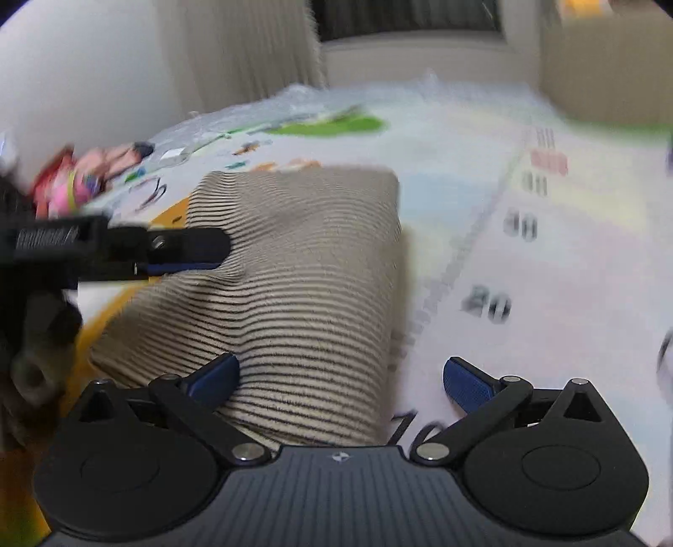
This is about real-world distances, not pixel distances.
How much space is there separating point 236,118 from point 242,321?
1.115 meters

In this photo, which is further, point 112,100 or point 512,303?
point 112,100

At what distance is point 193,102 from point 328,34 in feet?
3.497

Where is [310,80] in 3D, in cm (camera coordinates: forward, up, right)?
(182.1, 142.1, -21.1)

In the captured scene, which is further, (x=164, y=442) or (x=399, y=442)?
(x=399, y=442)

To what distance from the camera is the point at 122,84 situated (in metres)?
1.144

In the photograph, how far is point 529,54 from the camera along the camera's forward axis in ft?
4.068

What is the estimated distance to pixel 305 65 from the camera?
68.78 inches

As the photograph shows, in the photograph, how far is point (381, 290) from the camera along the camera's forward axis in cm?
14.7

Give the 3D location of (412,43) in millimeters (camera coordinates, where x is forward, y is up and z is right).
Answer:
(1512, 1549, 458)

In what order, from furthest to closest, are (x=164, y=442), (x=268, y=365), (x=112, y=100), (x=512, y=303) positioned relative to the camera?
(x=112, y=100) → (x=512, y=303) → (x=268, y=365) → (x=164, y=442)

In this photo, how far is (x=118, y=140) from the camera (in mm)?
1243

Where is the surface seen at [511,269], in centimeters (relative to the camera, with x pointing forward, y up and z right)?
(19.2, 1.1, 11.7)

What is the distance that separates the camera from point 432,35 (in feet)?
4.703

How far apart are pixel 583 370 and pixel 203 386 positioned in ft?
0.591

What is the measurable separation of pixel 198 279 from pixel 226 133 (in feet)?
2.653

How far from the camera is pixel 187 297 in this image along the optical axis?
0.503ft

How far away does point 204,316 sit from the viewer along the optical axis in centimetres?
14.6

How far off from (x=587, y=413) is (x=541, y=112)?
735 millimetres

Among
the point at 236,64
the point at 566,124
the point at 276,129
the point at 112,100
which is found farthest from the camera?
the point at 236,64

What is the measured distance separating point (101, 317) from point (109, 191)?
0.663m

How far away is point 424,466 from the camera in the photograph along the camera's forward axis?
5.3 cm

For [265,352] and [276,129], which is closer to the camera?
[265,352]
